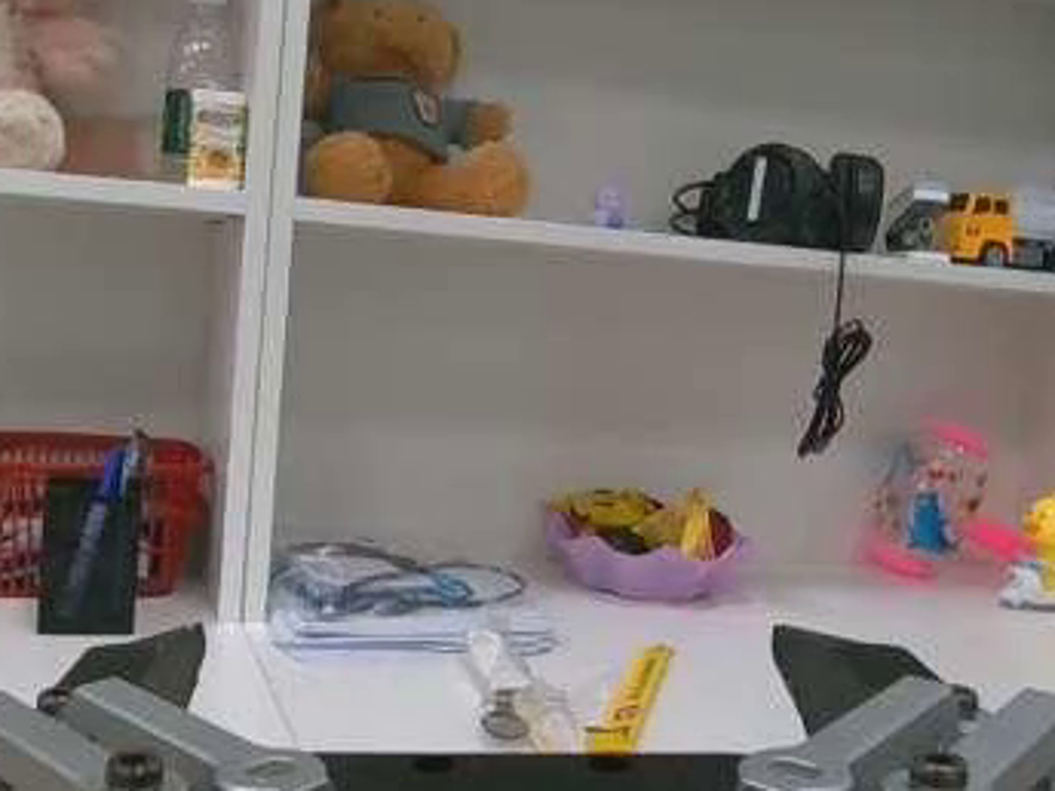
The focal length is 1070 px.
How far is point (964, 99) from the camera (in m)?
1.229
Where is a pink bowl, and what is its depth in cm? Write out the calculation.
Location: (636, 577)
Endpoints: (552, 551), (737, 573)
Size in pixels = √((737 - 552)² + (573 - 551)²) = 186 px
True size ≈ 17.7 cm
Distance = focal length · true size / size in pixels = 1070 · 17.7 / 186 = 101.8 cm
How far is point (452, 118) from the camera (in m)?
0.977
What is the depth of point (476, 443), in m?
1.092
